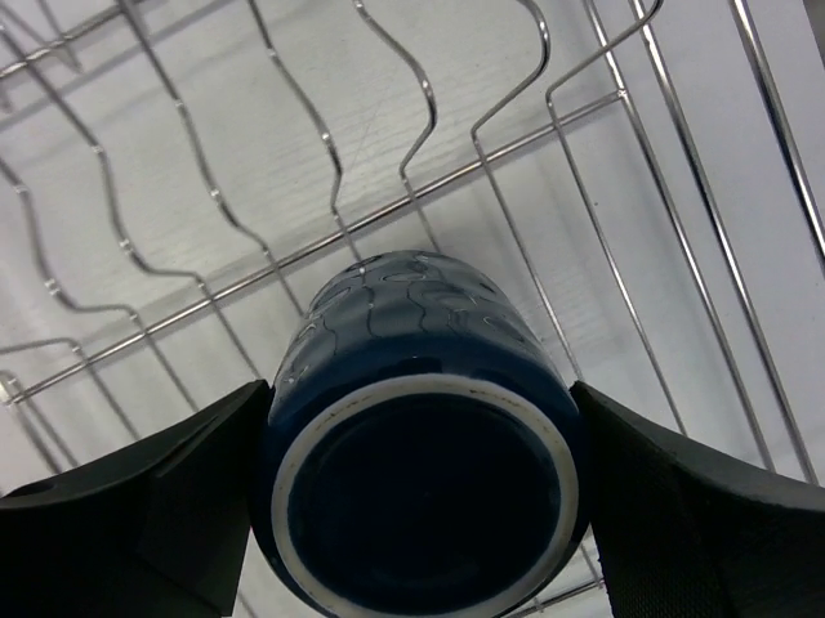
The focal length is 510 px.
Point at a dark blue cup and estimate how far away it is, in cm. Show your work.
Pixel: (419, 489)
Edges: (263, 434), (583, 434)
Span in pixels = 583 − 263 = 320 px
True span ≈ 6.7 cm
Distance from the camera = focal length × true span ÷ span in pixels = 510 × 6.7 ÷ 320 = 10.7 cm
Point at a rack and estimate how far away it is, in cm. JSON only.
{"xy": [44, 74], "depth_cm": 20.6}
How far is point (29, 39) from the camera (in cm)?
20.3
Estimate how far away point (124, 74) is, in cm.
20.7
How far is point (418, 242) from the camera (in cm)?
22.3
